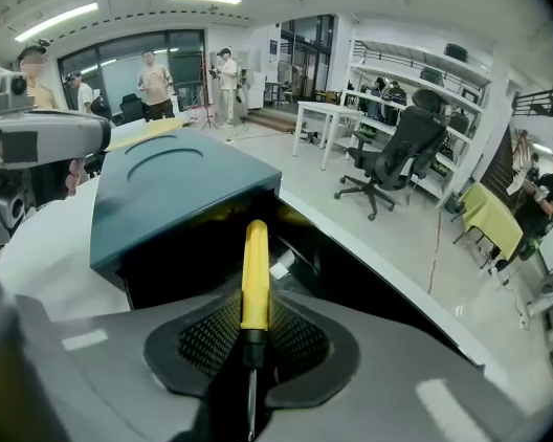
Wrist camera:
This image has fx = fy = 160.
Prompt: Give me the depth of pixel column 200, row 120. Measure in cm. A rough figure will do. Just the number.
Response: 363

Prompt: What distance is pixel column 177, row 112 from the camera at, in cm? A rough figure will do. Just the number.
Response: 313

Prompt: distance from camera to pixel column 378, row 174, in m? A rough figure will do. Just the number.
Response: 1.19

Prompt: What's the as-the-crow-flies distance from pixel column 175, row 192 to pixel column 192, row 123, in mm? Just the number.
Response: 4851

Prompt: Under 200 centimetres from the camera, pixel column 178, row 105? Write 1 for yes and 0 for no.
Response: 0

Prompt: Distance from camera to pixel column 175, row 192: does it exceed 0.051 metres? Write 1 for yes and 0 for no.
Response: 1

